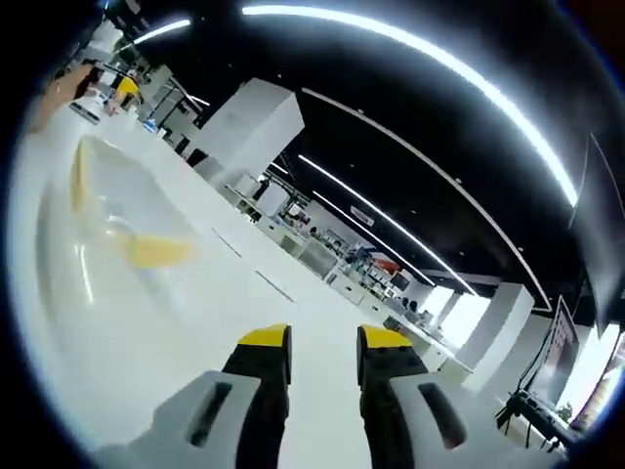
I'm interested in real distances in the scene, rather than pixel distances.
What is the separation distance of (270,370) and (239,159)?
3.305 meters

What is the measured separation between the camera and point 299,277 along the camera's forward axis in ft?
2.486

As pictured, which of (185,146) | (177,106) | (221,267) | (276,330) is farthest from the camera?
(177,106)

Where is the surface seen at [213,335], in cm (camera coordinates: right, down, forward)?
(-11.7, 10.3, 17.8)

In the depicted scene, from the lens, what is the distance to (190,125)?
2.836 meters

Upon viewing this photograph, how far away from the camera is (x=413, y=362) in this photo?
2.70 inches

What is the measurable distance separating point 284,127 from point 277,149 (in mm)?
445

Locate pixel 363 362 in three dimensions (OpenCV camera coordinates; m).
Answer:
(0.017, 0.054, 0.076)

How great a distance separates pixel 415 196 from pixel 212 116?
3954mm

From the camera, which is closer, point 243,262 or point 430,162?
point 243,262

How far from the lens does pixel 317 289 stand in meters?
0.773

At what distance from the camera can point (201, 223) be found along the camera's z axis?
46.8 centimetres

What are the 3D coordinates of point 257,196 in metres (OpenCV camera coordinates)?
(-0.999, -0.617, 2.937)

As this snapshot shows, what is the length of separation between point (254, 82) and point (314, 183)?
2743 millimetres

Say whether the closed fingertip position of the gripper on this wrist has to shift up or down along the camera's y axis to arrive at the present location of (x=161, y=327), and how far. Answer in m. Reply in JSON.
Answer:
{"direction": "down", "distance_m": 0.024}

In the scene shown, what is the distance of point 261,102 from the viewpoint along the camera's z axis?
2757 millimetres

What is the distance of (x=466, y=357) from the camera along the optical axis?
2.826 metres

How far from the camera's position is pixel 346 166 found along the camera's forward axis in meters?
4.147

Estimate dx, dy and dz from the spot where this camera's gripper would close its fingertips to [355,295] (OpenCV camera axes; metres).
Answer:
(0.365, 0.622, 2.218)

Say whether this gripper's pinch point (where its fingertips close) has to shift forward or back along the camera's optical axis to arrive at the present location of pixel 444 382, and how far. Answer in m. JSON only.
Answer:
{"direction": "back", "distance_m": 0.077}

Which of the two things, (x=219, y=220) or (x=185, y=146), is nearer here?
(x=219, y=220)

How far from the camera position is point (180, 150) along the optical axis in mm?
2816

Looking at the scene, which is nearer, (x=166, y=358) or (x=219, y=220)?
(x=166, y=358)

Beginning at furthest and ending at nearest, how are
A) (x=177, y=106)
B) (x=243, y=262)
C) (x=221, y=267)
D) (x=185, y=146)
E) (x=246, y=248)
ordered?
1. (x=177, y=106)
2. (x=185, y=146)
3. (x=246, y=248)
4. (x=243, y=262)
5. (x=221, y=267)

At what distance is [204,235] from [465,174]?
281.5 centimetres

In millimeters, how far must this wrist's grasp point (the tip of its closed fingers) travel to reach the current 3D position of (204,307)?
177

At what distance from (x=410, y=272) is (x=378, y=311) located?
2955 mm
